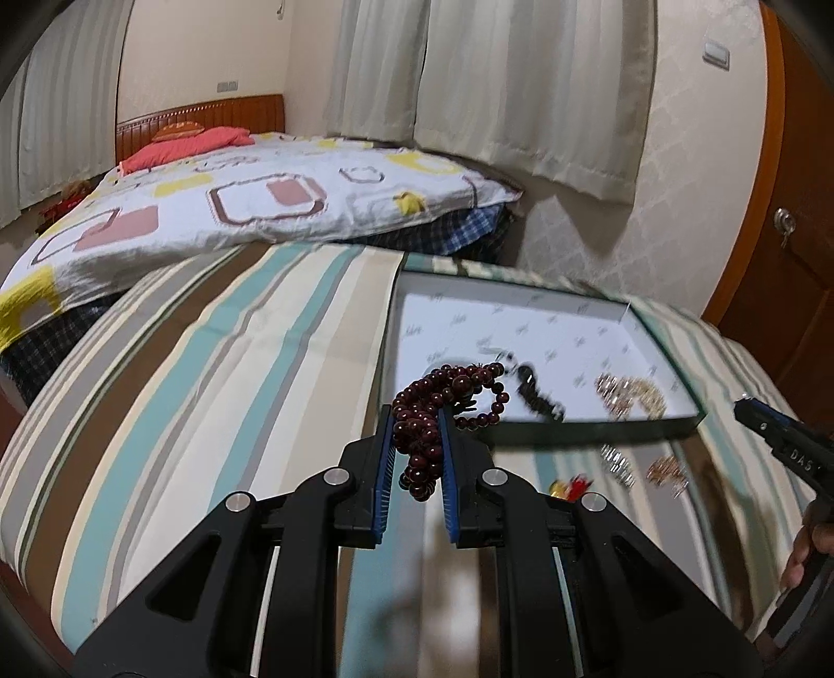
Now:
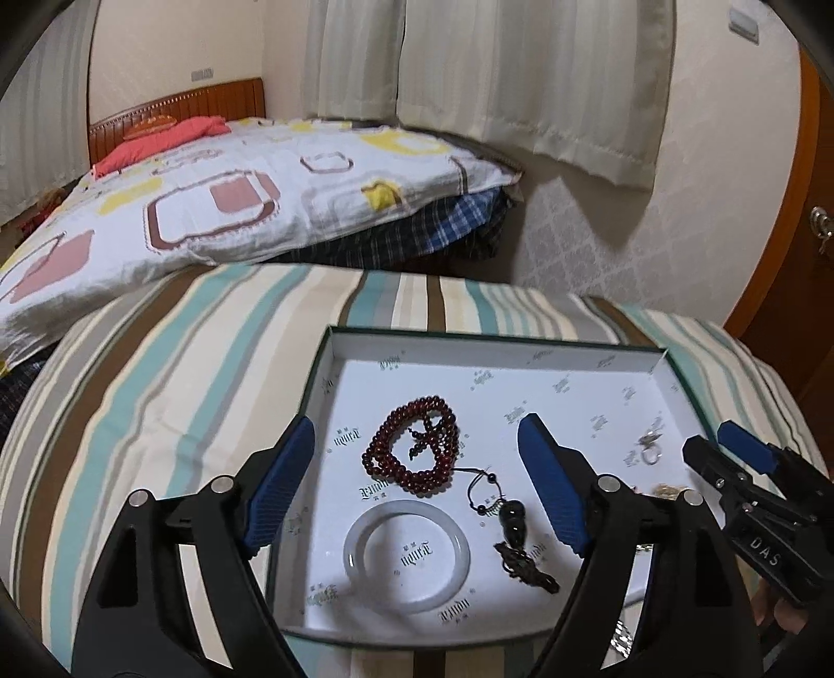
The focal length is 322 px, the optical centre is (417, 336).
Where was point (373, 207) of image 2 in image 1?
[402, 212]
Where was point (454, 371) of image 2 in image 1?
[479, 304]
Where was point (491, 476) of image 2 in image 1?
[509, 356]
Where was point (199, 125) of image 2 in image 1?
[226, 134]
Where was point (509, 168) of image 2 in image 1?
[512, 187]
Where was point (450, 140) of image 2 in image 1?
[461, 162]
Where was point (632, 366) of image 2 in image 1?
[605, 314]
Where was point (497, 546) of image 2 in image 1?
[518, 389]
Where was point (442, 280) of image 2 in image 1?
[464, 261]
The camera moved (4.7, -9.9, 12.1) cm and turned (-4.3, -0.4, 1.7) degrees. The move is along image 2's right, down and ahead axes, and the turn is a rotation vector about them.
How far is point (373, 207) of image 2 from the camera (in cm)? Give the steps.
Match in image 1: (402, 212)
Lens distortion: too large to triangulate
Depth by eye ≈ 59.2 cm
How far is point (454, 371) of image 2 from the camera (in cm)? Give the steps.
Match in image 1: (479, 304)
Lens distortion: small
Without the rotation = (479, 304) rotated by (4.3, 0.4, -1.7) degrees = (481, 277)
Shift in y = 277 − 371 = -94 px
Pixels from centre = 277 − 336 = -59 px
Depth = (focal length × move down − pixels from centre × move ahead) / shift = (322 × (-9.9) − (-59) × 12.1) / (-94) = (-3187.8 − (-713.9)) / (-94) = -2473.9 / (-94) = 26.3 cm
